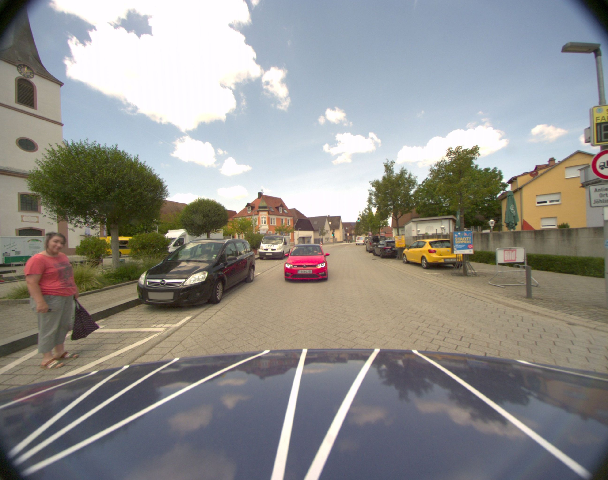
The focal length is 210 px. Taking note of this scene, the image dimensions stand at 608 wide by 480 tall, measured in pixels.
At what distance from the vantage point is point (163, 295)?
14.0ft

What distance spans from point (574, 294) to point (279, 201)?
5458 centimetres

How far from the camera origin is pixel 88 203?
6.33m

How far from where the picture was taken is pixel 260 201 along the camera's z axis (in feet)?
172

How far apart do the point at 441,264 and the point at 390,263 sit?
445 cm

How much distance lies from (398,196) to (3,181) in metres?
46.7

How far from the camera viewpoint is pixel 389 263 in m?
14.0

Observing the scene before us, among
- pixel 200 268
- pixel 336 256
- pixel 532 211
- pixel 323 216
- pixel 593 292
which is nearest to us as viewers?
pixel 200 268

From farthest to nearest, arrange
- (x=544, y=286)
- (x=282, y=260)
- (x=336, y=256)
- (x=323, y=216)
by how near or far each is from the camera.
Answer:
(x=323, y=216) > (x=336, y=256) > (x=282, y=260) > (x=544, y=286)

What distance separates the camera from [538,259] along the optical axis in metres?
8.63

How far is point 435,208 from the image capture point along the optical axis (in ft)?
148

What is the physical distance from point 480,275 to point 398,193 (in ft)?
21.9

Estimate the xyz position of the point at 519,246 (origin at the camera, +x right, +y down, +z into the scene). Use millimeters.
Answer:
(10172, 192, 10116)

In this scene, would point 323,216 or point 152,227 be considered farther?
point 323,216

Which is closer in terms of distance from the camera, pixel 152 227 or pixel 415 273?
pixel 415 273

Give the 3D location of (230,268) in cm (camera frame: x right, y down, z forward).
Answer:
(-213, 75, 609)

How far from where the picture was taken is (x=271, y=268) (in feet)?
40.9

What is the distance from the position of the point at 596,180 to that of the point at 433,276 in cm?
588

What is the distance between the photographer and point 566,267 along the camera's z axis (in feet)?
25.0

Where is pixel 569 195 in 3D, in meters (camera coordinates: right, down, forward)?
(29.55, -5.29, 23.85)

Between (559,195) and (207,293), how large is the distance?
37530 millimetres

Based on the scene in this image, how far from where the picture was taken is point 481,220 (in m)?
41.6

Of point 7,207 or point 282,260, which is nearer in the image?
point 282,260
